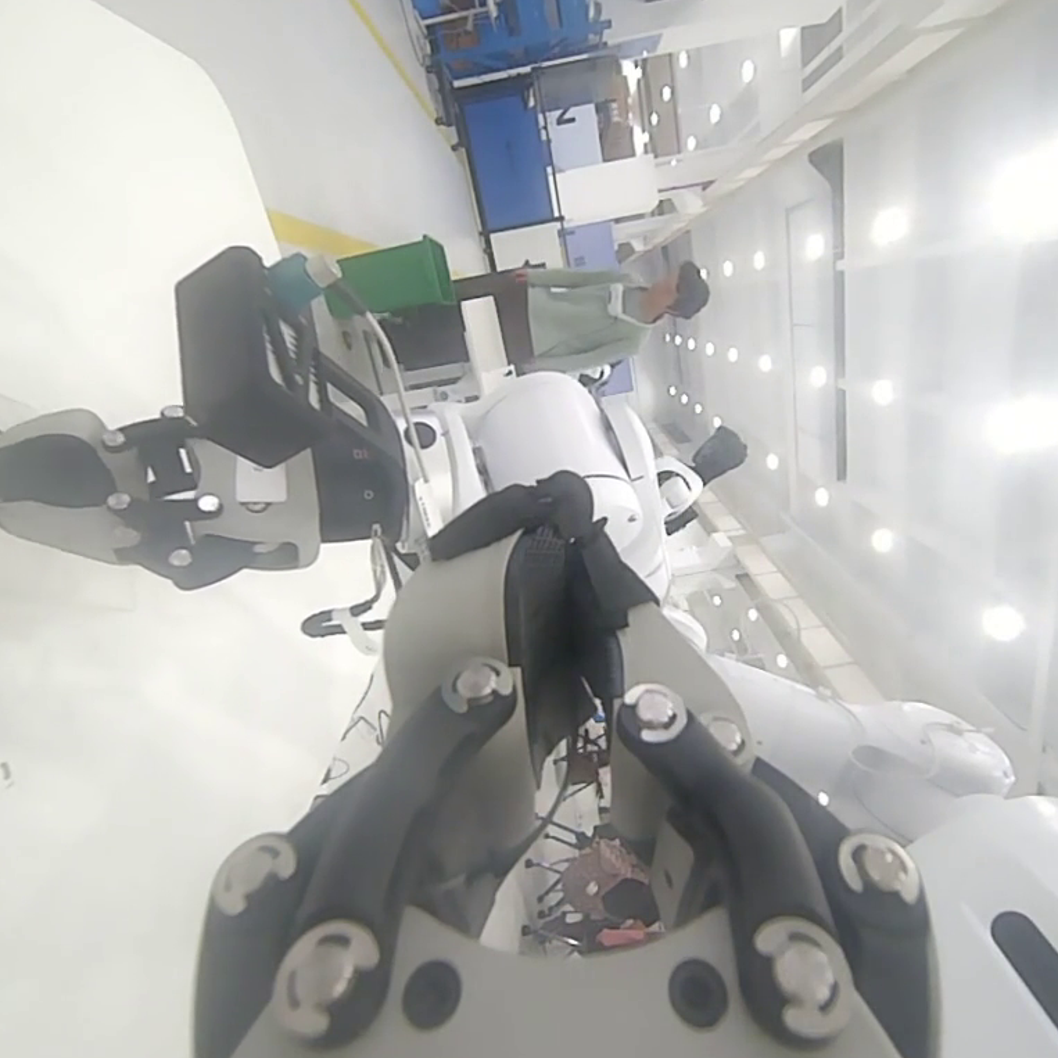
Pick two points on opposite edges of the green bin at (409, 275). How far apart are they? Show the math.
True span ≈ 37.4 cm
Opposite edges: (357, 290), (448, 268)
Span in the image = √((448 - 357)² + (290 - 268)²) = 94 px
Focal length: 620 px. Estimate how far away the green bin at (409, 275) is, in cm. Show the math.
Distance = focal length × true span / span in the image = 620 × 37.4 / 94 = 246.7 cm
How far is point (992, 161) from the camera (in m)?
4.621
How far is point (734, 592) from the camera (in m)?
6.905
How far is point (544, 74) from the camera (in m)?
5.805
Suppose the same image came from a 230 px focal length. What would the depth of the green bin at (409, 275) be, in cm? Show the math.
Distance = focal length × true span / span in the image = 230 × 37.4 / 94 = 91.5 cm
